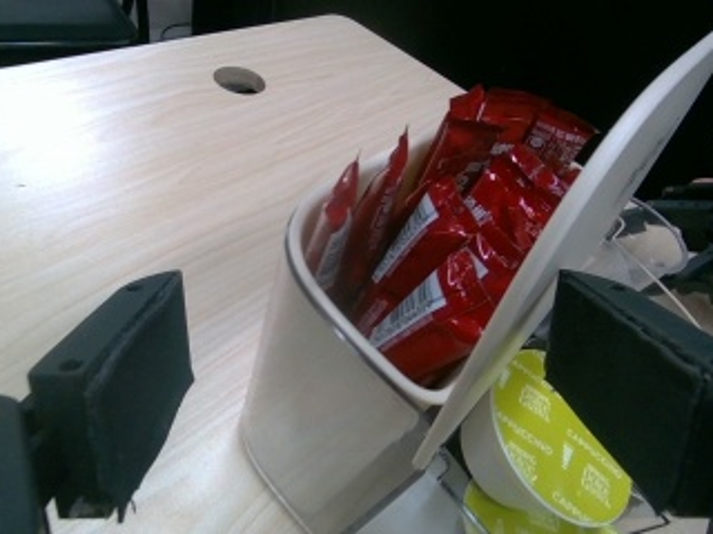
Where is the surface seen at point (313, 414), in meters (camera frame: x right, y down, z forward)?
(-0.015, 0.049, 0.161)

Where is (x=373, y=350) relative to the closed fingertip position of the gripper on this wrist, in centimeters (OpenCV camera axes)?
(0.3, 1.4, 1.3)

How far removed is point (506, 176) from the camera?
186 millimetres

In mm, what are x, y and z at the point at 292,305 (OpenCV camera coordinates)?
(-19, 11, 141)

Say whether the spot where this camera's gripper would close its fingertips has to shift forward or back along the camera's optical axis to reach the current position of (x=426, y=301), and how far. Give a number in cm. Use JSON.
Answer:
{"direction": "forward", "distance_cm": 2.4}

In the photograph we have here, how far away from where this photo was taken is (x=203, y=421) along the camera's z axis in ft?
0.767

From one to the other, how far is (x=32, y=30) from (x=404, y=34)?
0.698m

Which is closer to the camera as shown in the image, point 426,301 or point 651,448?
point 651,448

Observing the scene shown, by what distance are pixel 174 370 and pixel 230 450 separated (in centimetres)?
15.9

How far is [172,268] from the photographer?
0.287 m

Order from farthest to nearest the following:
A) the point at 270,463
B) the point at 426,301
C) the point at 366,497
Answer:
1. the point at 270,463
2. the point at 366,497
3. the point at 426,301

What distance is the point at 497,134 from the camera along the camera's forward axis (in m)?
0.195

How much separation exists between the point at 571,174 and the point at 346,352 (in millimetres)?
150

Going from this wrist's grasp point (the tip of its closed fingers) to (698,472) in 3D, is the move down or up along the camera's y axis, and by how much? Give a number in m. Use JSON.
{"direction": "down", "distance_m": 0.020}

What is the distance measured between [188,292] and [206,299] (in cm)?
1.1

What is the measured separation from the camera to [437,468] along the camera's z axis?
0.124m

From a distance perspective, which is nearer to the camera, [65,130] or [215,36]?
[65,130]

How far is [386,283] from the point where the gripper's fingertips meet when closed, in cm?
5.2

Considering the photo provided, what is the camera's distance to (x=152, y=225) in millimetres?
304

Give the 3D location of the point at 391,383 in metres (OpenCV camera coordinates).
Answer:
(0.008, 0.029, 0.123)

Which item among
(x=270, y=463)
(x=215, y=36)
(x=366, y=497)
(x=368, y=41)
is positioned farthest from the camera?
(x=368, y=41)

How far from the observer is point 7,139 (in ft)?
1.028

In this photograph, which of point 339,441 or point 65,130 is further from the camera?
point 65,130

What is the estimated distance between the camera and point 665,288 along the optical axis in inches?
13.89

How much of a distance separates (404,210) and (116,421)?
4.85 inches

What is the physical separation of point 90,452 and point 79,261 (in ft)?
0.803

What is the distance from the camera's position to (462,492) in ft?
0.549
